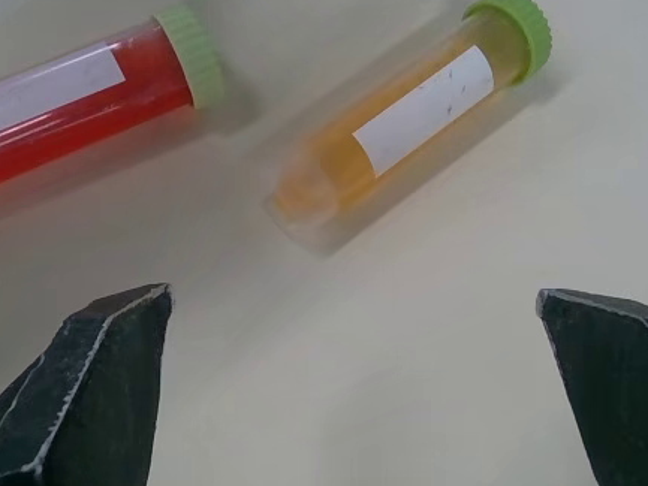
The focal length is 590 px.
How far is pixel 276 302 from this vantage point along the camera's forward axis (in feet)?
0.656

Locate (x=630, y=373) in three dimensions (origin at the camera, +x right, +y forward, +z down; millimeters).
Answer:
(40, 77, 17)

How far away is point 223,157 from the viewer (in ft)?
0.697

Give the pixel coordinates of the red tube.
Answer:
[38, 123]

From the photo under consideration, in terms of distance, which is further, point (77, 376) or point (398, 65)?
point (398, 65)

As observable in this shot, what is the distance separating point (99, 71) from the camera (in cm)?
18.4

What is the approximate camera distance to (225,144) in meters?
0.214

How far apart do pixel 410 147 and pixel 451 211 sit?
0.099ft

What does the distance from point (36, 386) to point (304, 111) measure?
0.576 feet

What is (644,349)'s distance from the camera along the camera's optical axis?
7.4 centimetres

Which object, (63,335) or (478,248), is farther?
(478,248)

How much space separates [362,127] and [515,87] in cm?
8.1

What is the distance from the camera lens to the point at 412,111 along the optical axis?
207 mm

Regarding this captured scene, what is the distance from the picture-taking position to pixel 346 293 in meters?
0.205

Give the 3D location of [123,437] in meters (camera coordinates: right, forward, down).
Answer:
(-0.026, 0.074, 0.025)

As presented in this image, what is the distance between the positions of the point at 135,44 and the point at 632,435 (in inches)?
7.04

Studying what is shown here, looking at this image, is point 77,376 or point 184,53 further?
point 184,53

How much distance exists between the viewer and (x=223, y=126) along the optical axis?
0.709ft
